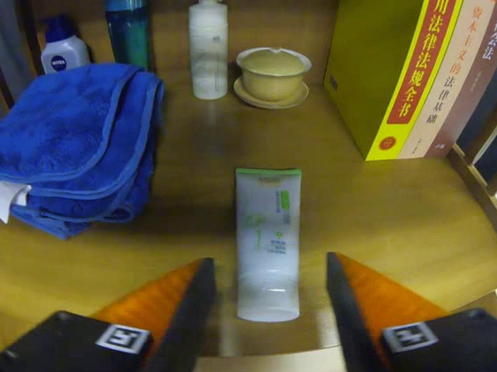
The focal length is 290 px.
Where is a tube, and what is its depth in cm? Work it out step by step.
Location: (267, 241)
Edge pixels: (237, 245), (298, 245)
Size in pixels = 298 - 237 = 61 px
Real size ≈ 4.0 cm
Distance = focal length · real size / size in pixels = 290 · 4.0 / 61 = 19.0 cm
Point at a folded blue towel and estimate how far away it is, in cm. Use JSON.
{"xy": [73, 142], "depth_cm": 18.3}
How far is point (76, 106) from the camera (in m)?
0.193
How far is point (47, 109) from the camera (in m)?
0.190
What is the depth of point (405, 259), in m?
0.197
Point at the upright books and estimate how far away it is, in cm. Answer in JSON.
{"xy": [420, 42], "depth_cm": 18.9}
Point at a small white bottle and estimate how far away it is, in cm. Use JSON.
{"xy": [63, 53], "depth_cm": 26.3}
